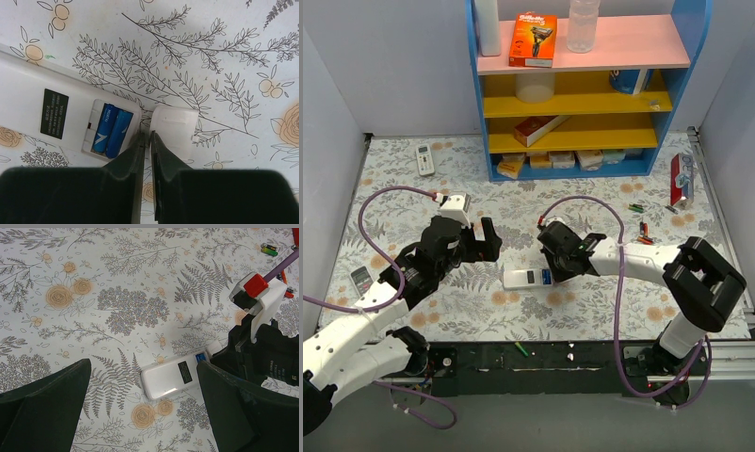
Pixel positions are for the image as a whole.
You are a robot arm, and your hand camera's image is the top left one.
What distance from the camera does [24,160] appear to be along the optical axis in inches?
6.78

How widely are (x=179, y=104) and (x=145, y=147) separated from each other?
47 mm

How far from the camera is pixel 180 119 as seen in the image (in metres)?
0.146

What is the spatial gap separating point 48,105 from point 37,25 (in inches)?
2.17

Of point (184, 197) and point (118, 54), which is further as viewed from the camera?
point (118, 54)

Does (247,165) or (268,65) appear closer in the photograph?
(268,65)

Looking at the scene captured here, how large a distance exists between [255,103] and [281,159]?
0.198 ft

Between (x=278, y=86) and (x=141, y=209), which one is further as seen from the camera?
(x=141, y=209)

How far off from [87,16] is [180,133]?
4.27 inches

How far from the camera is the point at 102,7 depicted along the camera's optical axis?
0.118 metres

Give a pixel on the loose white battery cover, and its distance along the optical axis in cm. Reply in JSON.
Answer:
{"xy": [174, 125], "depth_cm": 14.8}

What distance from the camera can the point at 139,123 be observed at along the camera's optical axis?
141mm

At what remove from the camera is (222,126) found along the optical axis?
146mm

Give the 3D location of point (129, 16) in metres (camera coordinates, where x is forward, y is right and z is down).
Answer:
(0.119, -0.013, -0.064)

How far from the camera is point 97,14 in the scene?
120mm

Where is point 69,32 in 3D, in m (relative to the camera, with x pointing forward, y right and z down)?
(0.126, -0.055, -0.056)

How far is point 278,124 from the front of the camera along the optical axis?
0.466ft

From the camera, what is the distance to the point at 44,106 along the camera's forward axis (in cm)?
12.9

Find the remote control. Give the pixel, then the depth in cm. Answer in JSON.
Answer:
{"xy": [51, 109], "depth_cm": 13.0}
